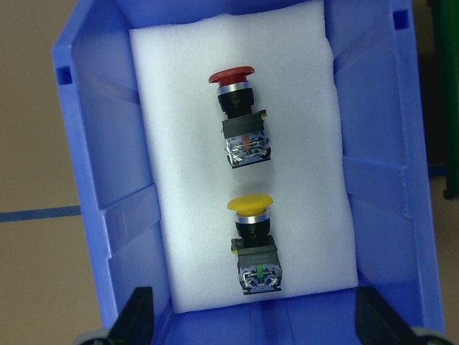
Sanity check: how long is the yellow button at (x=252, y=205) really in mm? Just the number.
36
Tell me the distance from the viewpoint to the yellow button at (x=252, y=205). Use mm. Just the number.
272
